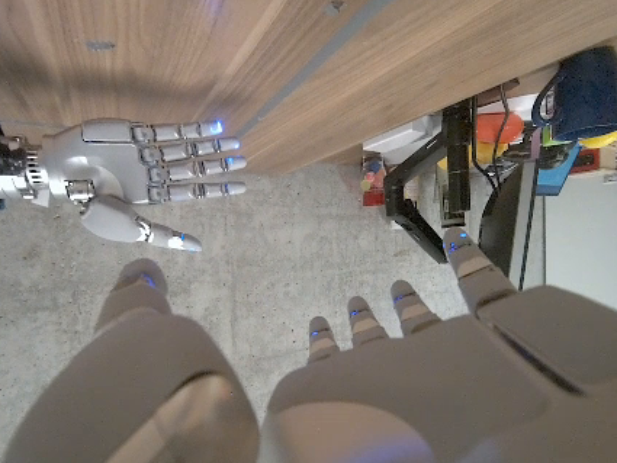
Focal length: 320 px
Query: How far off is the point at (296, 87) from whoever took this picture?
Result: 43.9 cm
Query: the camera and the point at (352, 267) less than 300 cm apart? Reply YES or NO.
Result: YES
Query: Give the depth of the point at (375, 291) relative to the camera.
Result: 119.6 cm
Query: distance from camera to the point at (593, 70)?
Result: 47.2 cm
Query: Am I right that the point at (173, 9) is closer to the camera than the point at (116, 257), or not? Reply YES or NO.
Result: YES
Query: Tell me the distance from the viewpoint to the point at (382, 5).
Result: 29.5 cm
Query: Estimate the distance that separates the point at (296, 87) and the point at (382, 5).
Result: 16.5 cm
